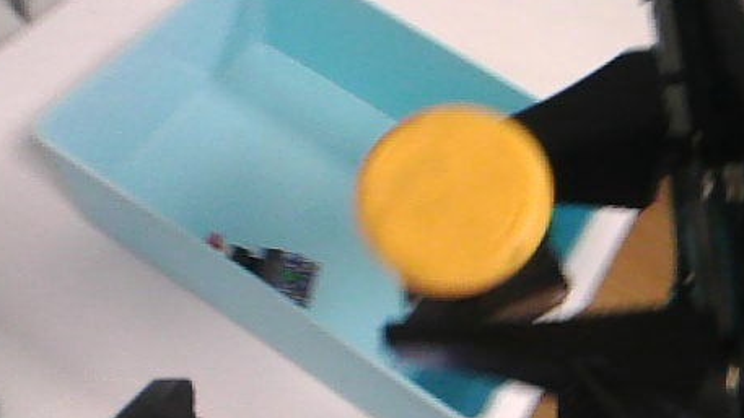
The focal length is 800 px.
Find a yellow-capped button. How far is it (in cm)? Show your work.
Pixel: (455, 199)
Opposite edges: (377, 251), (537, 144)
Span in the image = √((537 − 377)² + (251 − 144)²) = 192 px
Physical span ≈ 3.7 cm
Depth = focal length × physical span / span in the image = 800 × 3.7 / 192 = 15.4 cm
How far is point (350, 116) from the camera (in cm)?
62.1
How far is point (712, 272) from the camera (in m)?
0.172
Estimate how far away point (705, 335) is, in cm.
16.6
